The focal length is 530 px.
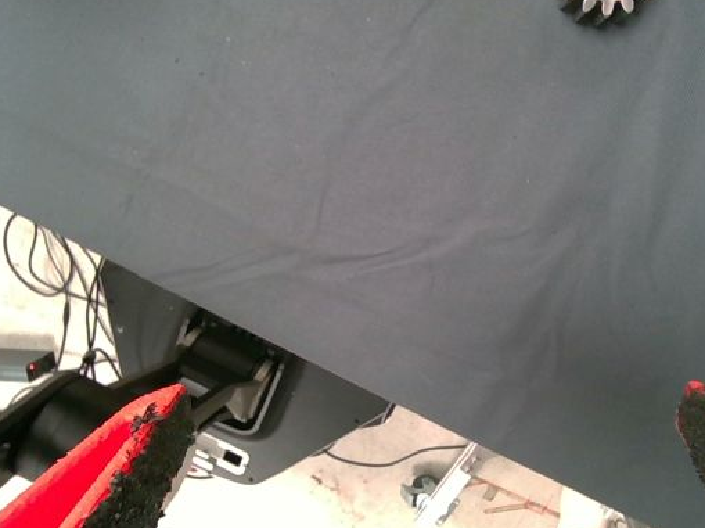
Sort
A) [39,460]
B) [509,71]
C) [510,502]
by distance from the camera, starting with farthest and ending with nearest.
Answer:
[510,502] → [39,460] → [509,71]

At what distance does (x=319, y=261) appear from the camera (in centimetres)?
33.9

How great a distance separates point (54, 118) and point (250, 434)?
0.780 metres

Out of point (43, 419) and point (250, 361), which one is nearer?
point (43, 419)

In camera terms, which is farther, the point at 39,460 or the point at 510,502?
the point at 510,502

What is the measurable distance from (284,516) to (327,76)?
1344 mm

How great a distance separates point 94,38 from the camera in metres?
0.329

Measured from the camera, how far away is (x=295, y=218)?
335 millimetres

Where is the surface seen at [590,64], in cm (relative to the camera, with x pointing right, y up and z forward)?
(12.9, 10.8, 27.7)

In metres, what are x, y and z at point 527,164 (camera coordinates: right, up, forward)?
(0.101, 0.058, 0.300)

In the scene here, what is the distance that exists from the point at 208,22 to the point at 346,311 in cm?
19.2

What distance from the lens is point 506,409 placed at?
338 millimetres

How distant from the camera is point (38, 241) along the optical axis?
1.329m

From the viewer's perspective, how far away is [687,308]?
30.0 centimetres

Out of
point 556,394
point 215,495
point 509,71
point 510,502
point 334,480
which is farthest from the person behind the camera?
point 215,495

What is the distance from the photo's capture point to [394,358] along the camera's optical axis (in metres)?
0.345

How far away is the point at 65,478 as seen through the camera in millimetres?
77

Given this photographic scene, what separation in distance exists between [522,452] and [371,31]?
278 mm

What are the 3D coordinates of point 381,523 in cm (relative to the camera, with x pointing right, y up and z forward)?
(7.5, -65.7, 134.4)

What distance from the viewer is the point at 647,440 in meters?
0.324

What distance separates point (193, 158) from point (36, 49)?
116mm

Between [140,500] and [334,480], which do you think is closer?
[140,500]

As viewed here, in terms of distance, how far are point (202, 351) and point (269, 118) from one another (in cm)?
68.7
